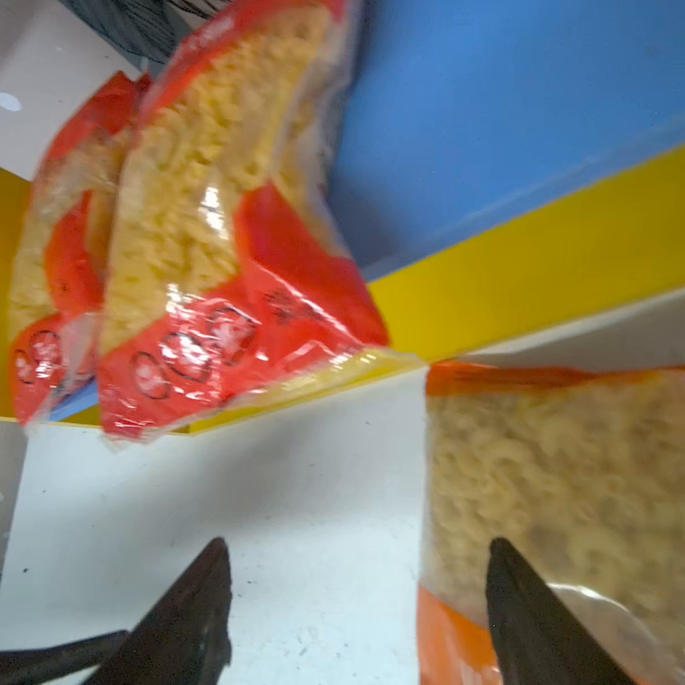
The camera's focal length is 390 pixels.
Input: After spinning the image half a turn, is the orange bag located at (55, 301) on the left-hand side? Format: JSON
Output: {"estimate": "no"}
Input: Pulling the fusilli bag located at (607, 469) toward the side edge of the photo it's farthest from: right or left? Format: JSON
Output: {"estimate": "left"}
